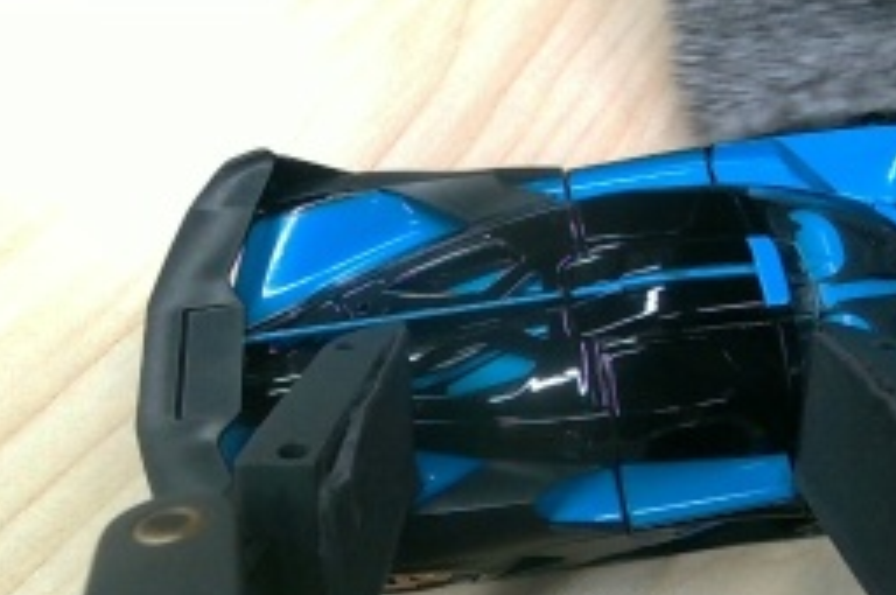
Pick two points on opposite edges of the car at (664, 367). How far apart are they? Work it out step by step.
Real span: about 6.5 cm
Edge pixels: (651, 155), (677, 550)
Span in pixels = sqrt((677 - 651)^2 + (550 - 155)^2) = 396 px
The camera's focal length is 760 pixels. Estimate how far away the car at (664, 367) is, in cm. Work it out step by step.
Distance = focal length * real span / span in pixels = 760 * 6.5 / 396 = 12.5 cm
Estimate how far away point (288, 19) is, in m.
0.184
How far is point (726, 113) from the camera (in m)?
0.156
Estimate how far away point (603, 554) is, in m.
0.118
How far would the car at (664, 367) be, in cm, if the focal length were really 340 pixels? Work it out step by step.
Distance = focal length * real span / span in pixels = 340 * 6.5 / 396 = 5.6 cm
